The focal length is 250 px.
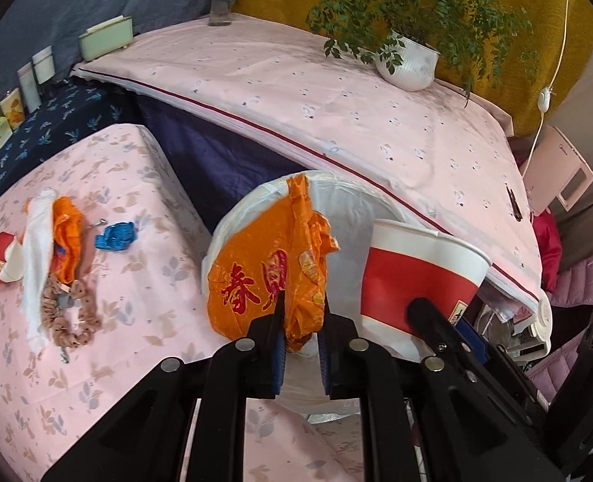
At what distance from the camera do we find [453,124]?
1.469 feet

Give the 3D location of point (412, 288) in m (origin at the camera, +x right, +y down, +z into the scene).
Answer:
(0.074, 0.031, 0.144)

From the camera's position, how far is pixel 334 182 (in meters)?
0.291

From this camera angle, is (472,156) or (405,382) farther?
(472,156)

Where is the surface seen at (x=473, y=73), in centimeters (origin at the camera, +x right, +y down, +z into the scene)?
(51.6, -48.4, 45.2)

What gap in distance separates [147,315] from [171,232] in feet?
0.301

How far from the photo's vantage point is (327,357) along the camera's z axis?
0.251 feet

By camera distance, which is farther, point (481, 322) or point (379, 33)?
point (481, 322)

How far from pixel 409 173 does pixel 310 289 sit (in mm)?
269

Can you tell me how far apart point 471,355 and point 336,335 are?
0.241ft

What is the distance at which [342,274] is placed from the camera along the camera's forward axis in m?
0.405

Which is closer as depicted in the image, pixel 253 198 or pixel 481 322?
pixel 253 198

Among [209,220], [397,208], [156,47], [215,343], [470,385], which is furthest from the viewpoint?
[209,220]

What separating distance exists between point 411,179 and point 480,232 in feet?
0.403

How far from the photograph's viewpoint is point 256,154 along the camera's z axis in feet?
1.842

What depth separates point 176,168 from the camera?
0.718m

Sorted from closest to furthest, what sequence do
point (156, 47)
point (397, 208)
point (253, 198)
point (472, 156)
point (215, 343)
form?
point (215, 343), point (253, 198), point (397, 208), point (472, 156), point (156, 47)

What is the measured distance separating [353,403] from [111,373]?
0.689 ft

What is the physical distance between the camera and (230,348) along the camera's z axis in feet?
0.254

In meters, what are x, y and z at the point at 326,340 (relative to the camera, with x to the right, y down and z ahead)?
(0.011, 0.036, 0.084)

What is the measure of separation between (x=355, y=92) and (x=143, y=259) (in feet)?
1.488

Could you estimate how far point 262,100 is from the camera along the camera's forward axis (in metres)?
0.311

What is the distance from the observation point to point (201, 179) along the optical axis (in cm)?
71.2
